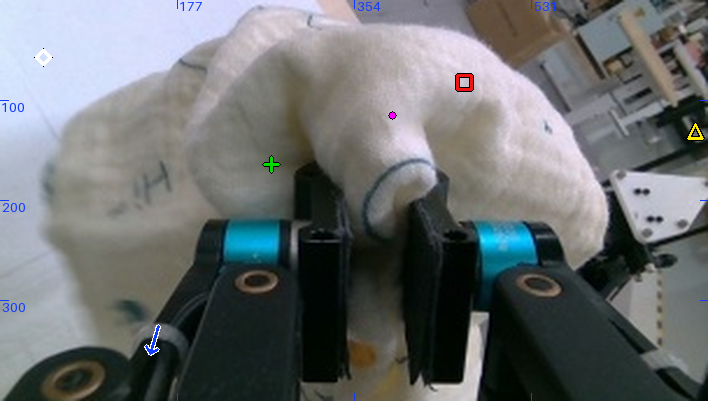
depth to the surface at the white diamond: 26.9 cm.
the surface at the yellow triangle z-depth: 462.5 cm.
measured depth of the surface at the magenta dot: 9.3 cm.
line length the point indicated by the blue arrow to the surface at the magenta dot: 5.6 cm.
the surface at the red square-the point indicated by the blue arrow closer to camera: The point indicated by the blue arrow.
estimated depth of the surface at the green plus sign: 10.6 cm.
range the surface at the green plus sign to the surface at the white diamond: 23.9 cm.
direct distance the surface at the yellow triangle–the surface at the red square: 543.8 cm.
